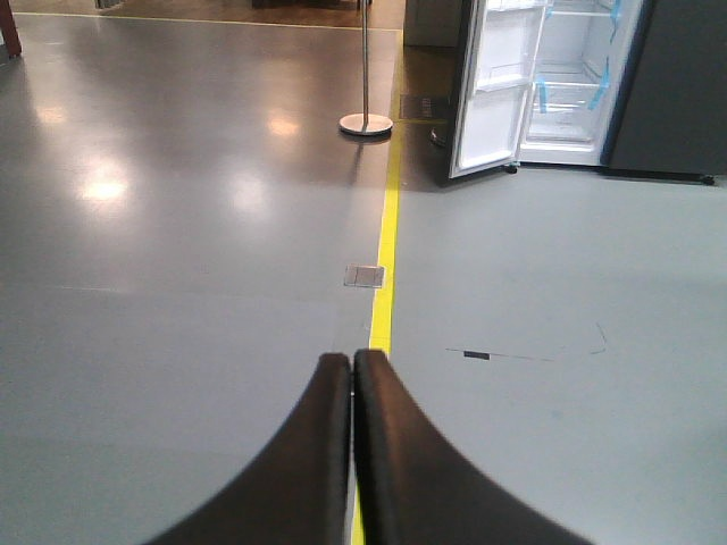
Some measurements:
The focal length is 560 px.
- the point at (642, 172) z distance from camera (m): 2.403
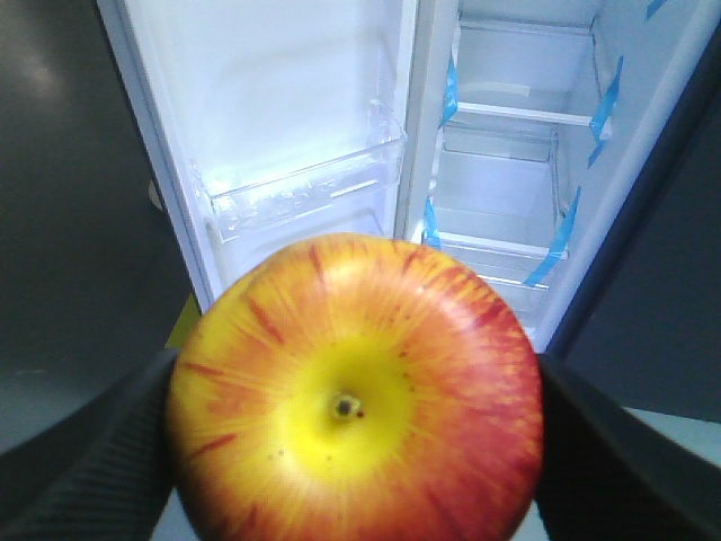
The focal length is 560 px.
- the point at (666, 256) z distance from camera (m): 0.935
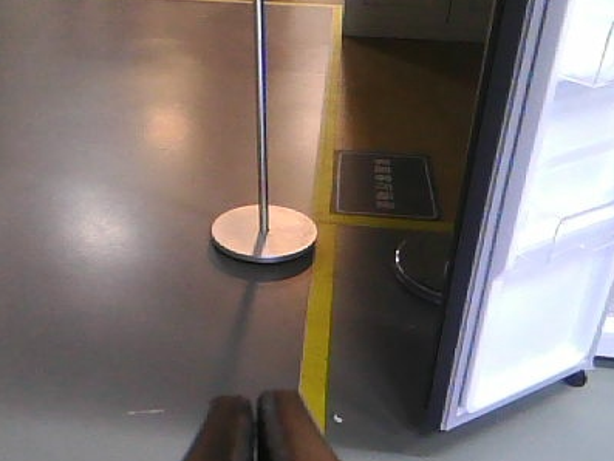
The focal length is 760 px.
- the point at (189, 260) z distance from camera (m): 1.863
